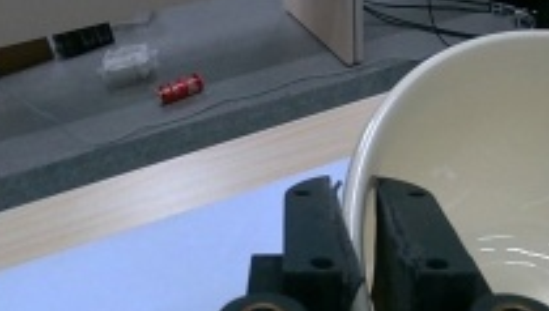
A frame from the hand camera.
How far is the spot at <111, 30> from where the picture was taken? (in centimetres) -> Its depth is about 232.3 cm.
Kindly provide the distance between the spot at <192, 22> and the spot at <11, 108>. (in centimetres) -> About 77.3 cm.
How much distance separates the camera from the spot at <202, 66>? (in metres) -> Close to 2.016 m.
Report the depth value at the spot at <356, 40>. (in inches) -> Maybe 73.3 in.
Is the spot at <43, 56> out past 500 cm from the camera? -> No.
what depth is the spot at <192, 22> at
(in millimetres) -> 2325 mm, roughly.
